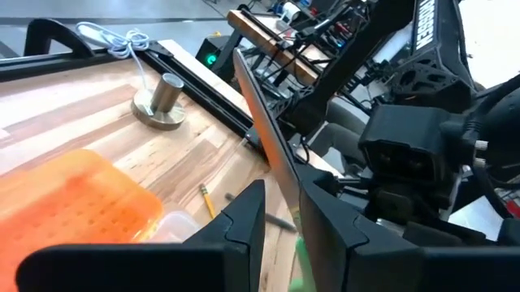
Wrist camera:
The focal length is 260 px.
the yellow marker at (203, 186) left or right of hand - Left
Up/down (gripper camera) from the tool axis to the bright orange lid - Down
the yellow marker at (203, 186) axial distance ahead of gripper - 29.2 cm
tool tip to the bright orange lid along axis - 16.3 cm
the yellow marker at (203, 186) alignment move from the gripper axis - 10.8 cm to the left, then 15.4 cm down
